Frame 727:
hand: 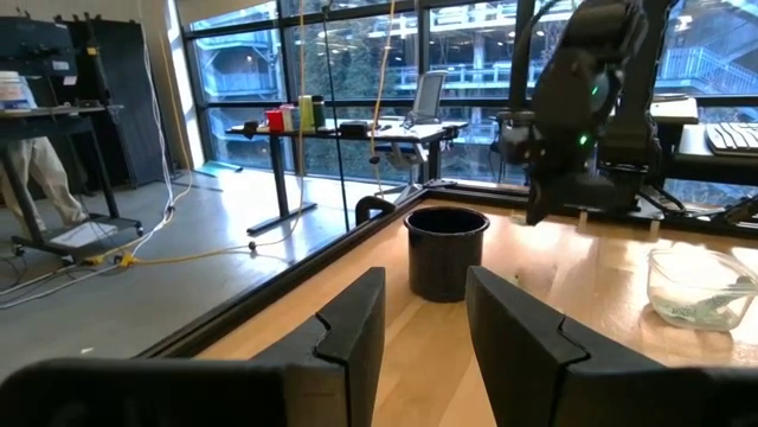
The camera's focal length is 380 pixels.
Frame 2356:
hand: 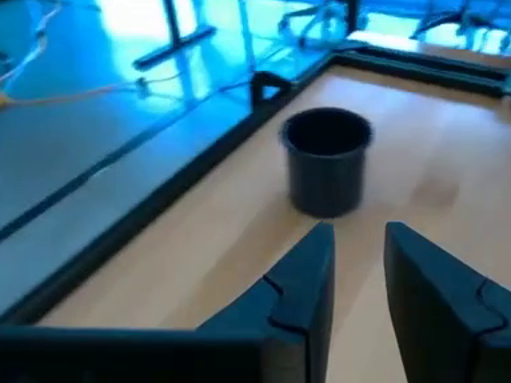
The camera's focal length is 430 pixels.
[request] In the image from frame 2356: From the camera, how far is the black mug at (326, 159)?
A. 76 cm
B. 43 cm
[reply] B. 43 cm
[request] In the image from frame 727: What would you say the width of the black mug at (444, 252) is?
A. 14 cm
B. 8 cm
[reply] B. 8 cm
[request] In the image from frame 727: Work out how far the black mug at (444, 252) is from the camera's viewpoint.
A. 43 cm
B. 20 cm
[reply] A. 43 cm
